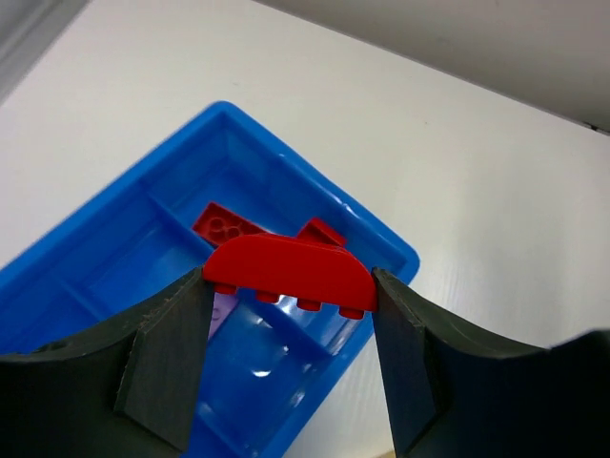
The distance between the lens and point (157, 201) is 275 millimetres.
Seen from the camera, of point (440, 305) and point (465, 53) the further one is point (465, 53).
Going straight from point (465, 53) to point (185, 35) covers 338 millimetres.
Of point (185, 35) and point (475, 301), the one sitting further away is point (185, 35).
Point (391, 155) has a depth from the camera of 394 millimetres.
